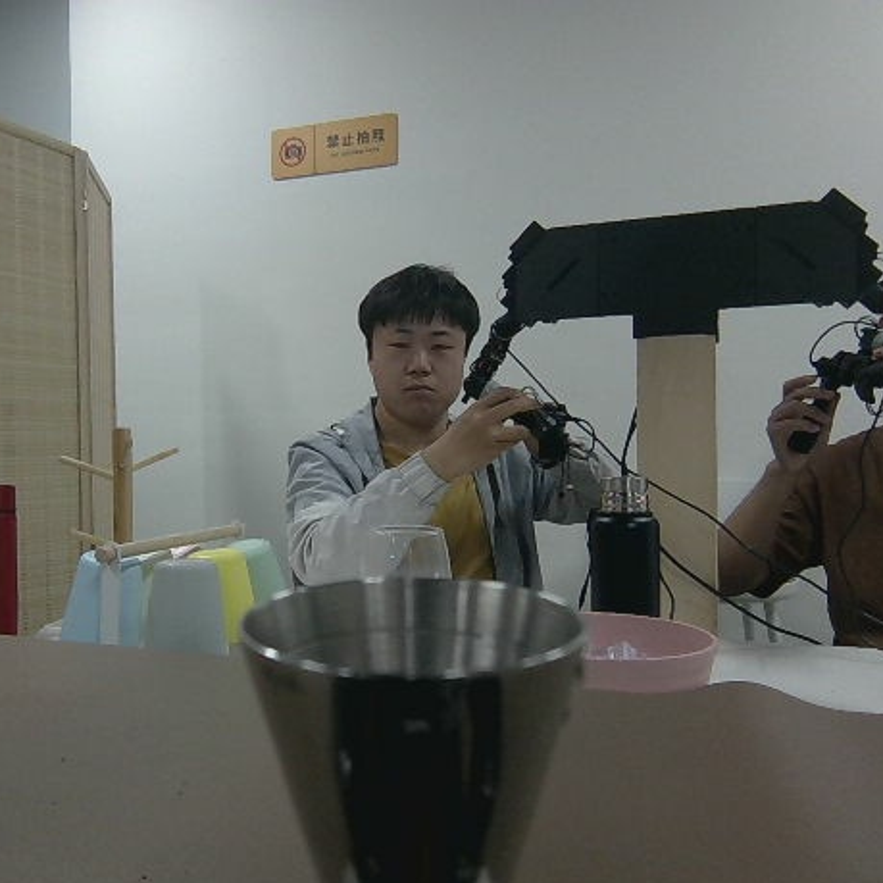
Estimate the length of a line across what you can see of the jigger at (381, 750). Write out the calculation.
Physical size ≈ 6.5 cm
Edge pixels: (277, 750), (551, 750)
Apparent size = 551 - 277 = 274 px
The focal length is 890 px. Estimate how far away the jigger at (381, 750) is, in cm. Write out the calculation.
Depth = focal length · physical size / apparent size = 890 · 6.5 / 274 = 21.1 cm
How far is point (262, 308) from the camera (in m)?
2.755
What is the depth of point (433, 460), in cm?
117.8
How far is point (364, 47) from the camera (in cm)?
263.4
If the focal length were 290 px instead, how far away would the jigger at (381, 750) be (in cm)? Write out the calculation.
Depth = focal length · physical size / apparent size = 290 · 6.5 / 274 = 6.9 cm
